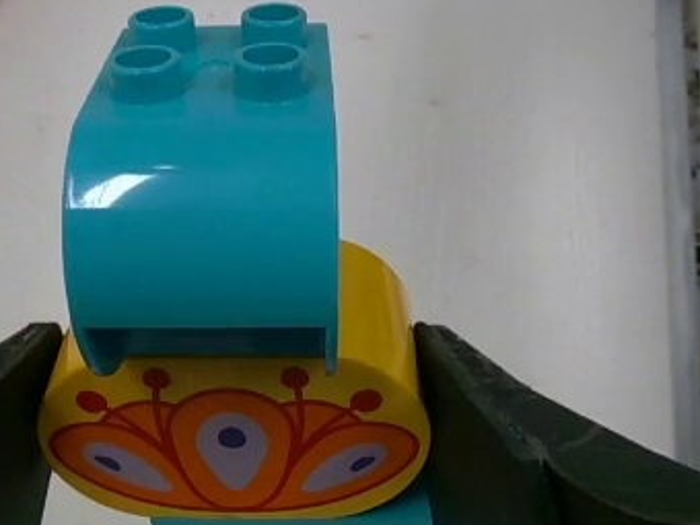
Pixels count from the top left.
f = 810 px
which is nearer, the point at (429, 29) or the point at (404, 423)
A: the point at (429, 29) B: the point at (404, 423)
Answer:
B
which is nearer, the point at (334, 416) or the point at (659, 386)
A: the point at (659, 386) B: the point at (334, 416)
Answer:
B
which is nearer, the point at (548, 206) or the point at (274, 182)
A: the point at (274, 182) B: the point at (548, 206)
Answer:
A
Tell me how far it is between the point at (334, 416) and the point at (429, 29).
A: 76.7 cm B: 167.8 cm C: 16.0 cm D: 35.1 cm
Answer:
D
For this image, determine the depth of the point at (281, 89).
A: 9.8 cm B: 5.4 cm
Answer:
A
How far is the point at (274, 182) away from the point at (659, 386)?
A: 24.1 cm B: 35.4 cm
Answer:
B
